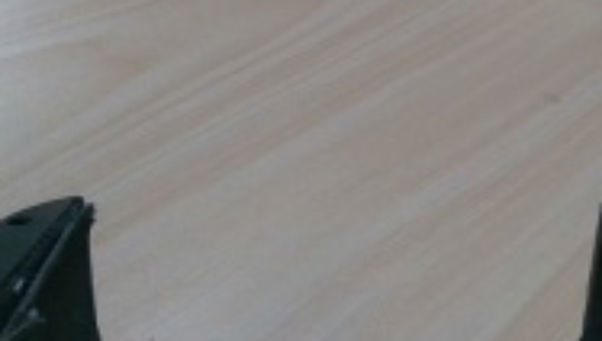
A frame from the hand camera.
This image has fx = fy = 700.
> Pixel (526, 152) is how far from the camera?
Somewhere near 23.8 cm.
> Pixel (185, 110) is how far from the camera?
Somewhere near 21.4 cm.
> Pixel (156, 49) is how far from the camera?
Somewhere near 23.0 cm.
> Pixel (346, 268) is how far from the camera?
Somewhere near 18.9 cm.
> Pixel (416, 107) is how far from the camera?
Somewhere near 24.1 cm.
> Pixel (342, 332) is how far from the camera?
Somewhere near 17.5 cm.
